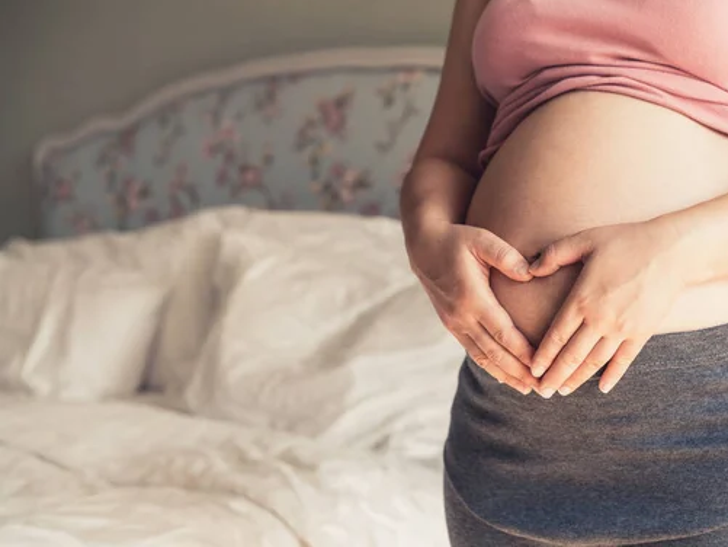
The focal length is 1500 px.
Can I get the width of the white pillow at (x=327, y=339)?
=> 57 cm
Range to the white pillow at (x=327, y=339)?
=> 348 cm
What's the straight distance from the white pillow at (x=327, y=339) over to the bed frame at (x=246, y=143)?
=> 117 cm
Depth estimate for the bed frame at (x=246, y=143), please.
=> 447 cm
